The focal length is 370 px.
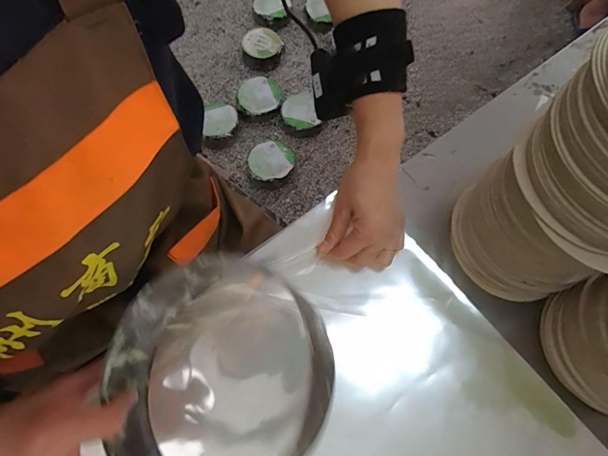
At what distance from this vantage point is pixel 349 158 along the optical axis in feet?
4.38

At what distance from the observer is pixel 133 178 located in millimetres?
248

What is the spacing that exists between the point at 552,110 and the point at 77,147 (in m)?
0.35

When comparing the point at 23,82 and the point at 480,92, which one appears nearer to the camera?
the point at 23,82

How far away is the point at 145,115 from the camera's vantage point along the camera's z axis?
0.782 ft

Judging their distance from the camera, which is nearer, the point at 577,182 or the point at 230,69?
the point at 577,182

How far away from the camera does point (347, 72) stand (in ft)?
1.19

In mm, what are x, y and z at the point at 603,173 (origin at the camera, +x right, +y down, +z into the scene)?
(214, -39, 264)

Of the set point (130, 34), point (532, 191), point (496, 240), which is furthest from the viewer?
point (496, 240)

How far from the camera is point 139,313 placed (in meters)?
0.32

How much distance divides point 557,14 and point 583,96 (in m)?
1.76

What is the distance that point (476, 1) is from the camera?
1.50 m

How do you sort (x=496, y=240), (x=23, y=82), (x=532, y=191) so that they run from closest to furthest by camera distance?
(x=23, y=82) → (x=532, y=191) → (x=496, y=240)

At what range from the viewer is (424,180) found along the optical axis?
49.4 cm

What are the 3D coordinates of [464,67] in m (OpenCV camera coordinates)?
(0.648, -0.648, 1.492)

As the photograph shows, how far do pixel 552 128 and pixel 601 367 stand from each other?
236 millimetres

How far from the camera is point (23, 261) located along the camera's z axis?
0.21 m

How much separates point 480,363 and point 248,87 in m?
1.23

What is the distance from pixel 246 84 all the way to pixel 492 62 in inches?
39.14

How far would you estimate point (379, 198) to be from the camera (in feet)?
1.17

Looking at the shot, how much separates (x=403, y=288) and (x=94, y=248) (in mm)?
318

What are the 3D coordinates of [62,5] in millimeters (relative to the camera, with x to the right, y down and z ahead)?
(-113, -104, 173)

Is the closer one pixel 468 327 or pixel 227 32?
pixel 468 327
